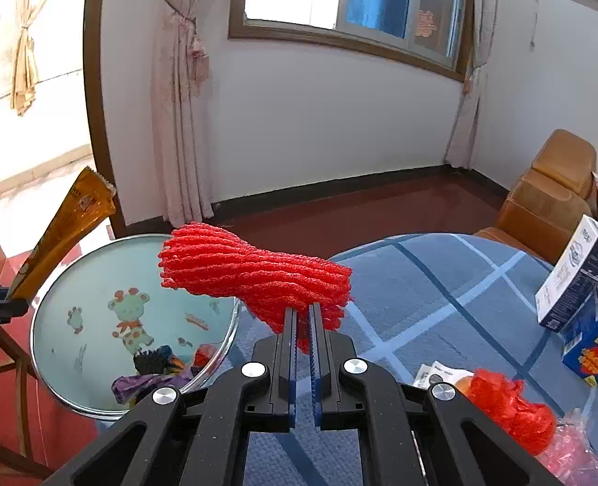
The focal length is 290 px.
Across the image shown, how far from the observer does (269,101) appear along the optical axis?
1.144 meters

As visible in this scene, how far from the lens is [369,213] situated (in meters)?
1.618

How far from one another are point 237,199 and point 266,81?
57.7 cm

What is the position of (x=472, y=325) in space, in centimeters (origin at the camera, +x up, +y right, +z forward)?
(-8.1, 16.9, 23.4)

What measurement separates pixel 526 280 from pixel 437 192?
189.8 centimetres

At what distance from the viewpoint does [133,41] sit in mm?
680

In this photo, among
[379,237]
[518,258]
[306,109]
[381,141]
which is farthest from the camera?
[381,141]

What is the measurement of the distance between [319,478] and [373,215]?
156.0 centimetres

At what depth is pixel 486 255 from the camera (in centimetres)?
31.9

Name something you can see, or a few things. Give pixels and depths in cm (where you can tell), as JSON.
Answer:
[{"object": "small paper wrapper", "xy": [435, 373], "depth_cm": 18.0}, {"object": "blue checked cloth", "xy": [441, 299], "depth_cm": 25.6}, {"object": "bin", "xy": [69, 344], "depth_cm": 23.0}, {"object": "pink plastic bag", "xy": [580, 461]}, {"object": "red foam fruit net", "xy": [255, 273]}]

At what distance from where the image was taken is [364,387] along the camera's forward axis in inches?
2.72

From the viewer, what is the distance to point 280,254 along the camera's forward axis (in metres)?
0.144

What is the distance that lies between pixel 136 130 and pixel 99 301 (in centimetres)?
85.9

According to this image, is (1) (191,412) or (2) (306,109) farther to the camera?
(2) (306,109)

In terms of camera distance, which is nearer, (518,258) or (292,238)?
(518,258)

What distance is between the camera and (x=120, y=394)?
0.887 ft

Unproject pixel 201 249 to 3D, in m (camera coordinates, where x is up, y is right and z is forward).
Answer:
(-0.004, -0.053, 0.149)

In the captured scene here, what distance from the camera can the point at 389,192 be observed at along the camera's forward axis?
1860 millimetres
